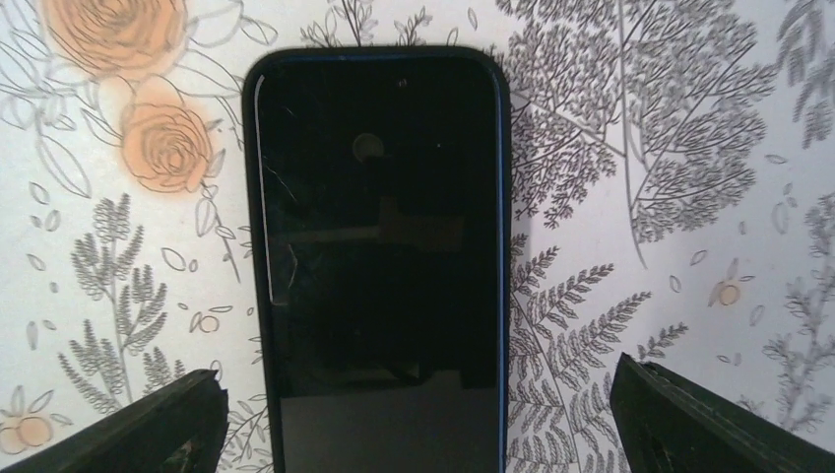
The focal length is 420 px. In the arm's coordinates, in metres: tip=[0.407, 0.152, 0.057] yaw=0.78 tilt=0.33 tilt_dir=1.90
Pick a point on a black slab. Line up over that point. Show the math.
Black slab: at (379, 267)
Going straight down, the gripper lands at: (411, 330)
Error right in the image ≈ -0.009 m
Error up in the image ≈ 0.020 m
Image right, in the arm's axes = (cos(yaw), sin(yaw)) = (cos(0.78), sin(0.78)) = (0.711, 0.703)
Image up, in the arm's axes = (-sin(yaw), cos(yaw)) = (-0.703, 0.711)
Move = error right × image right + error up × image up = -0.009 × (0.711, 0.703) + 0.020 × (-0.703, 0.711) = (-0.020, 0.008) m
Target = tip + move = (0.407, 0.152) + (-0.020, 0.008) = (0.387, 0.160) m
Length of the move = √((-0.020)² + 0.008²) = 0.022 m
Lined up before the move (within 0.02 m)? 0.022 ≥ 0.02, so no
